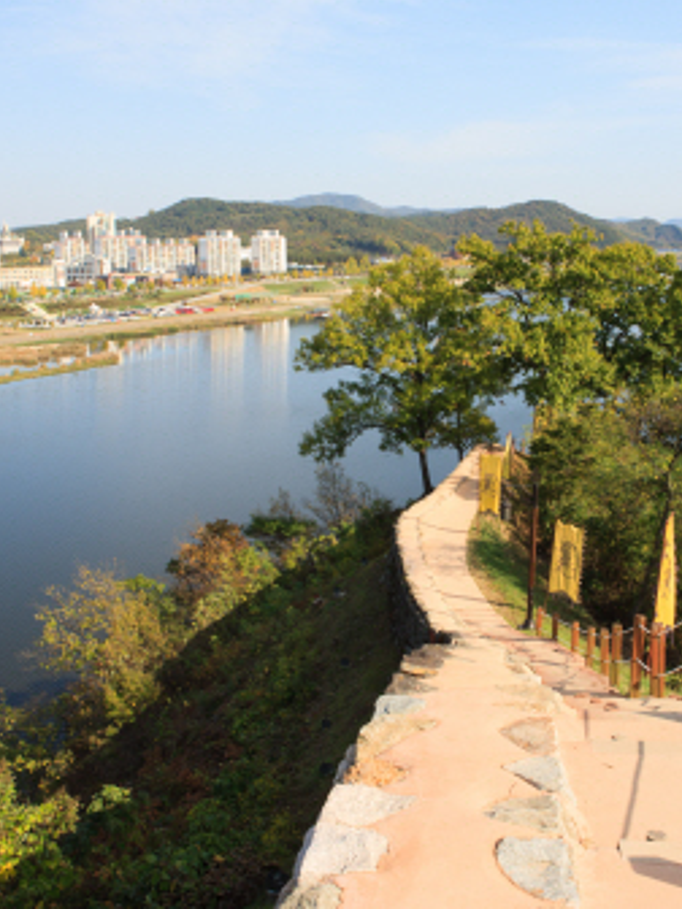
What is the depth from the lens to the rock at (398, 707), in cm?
577.3
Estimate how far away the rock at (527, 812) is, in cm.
412.5
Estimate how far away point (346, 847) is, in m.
3.85
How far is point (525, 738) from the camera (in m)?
5.15
